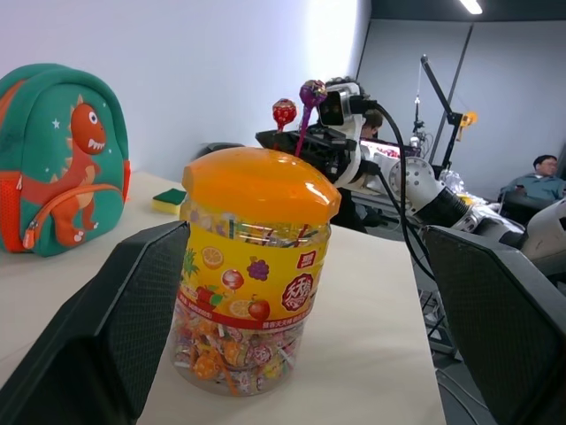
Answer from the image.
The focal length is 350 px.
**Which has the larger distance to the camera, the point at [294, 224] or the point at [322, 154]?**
The point at [322, 154].

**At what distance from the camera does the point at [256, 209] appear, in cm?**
~25.6 cm.

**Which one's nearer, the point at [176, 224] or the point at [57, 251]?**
The point at [176, 224].

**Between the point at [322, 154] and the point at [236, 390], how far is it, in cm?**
~24.6 cm.

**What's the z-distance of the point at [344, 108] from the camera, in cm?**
~39.6 cm.

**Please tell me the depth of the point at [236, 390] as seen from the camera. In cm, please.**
~30.1 cm.

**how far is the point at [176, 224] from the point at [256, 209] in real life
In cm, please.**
~16.0 cm.

